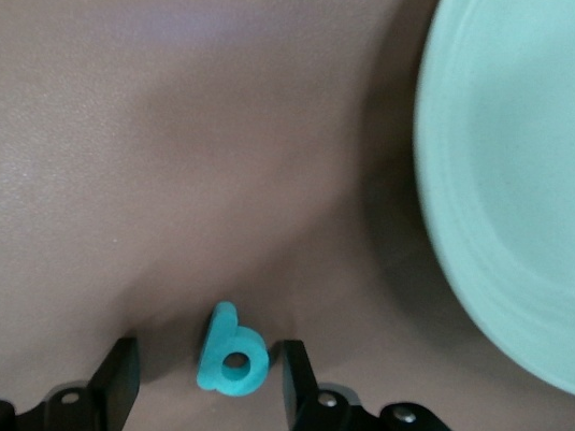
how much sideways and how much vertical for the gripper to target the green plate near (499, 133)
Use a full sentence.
The gripper is lined up with the green plate near (499, 133) once it moves 96 millimetres to the right and 88 millimetres up.
